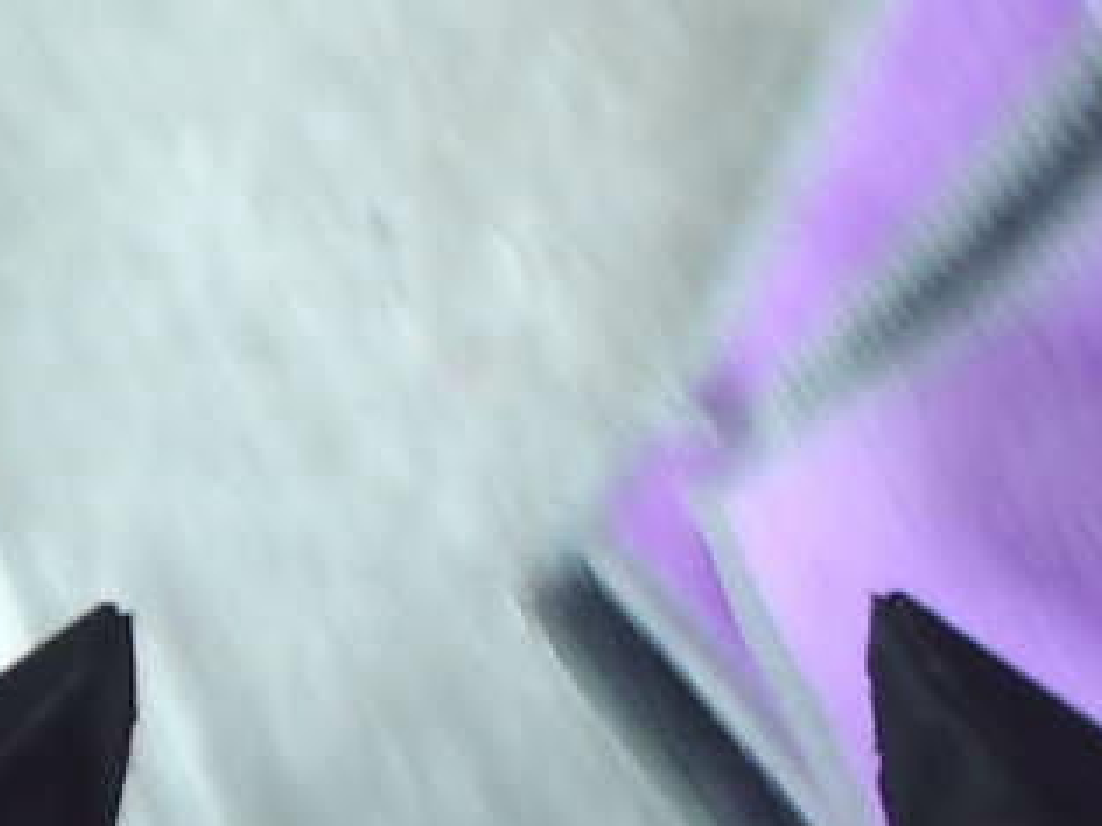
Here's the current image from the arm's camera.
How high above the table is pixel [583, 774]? 0.000 metres
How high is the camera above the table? 0.156 metres
